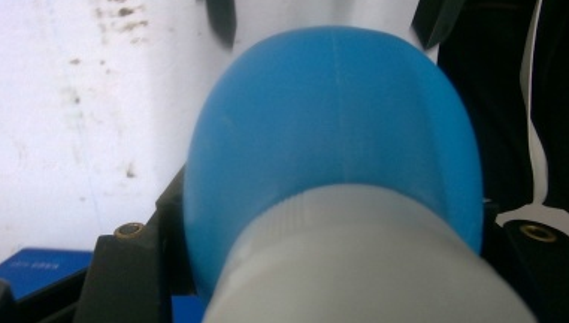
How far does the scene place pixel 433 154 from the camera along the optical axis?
0.259 ft

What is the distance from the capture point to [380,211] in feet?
0.21

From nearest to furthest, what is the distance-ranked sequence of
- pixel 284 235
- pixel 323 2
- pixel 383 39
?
pixel 284 235, pixel 383 39, pixel 323 2

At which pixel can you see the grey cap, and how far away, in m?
[366,278], 0.052 m

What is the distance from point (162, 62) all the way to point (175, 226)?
0.662ft

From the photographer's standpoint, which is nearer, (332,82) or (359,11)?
(332,82)

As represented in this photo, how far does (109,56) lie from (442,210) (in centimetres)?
27.0

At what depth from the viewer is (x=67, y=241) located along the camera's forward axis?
31.8 centimetres

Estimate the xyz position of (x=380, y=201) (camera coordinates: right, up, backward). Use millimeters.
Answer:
(20, -8, -67)

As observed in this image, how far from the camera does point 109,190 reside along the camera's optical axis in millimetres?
297

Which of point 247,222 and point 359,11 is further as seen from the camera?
point 359,11

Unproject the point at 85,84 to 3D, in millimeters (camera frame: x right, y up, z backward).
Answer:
(-165, 64, -265)

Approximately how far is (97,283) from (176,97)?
0.720 feet

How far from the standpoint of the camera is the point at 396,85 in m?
0.08

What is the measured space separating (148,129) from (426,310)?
270mm

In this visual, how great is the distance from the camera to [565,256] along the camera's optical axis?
0.08 m

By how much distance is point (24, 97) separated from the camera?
271mm

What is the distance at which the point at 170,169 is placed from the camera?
287mm
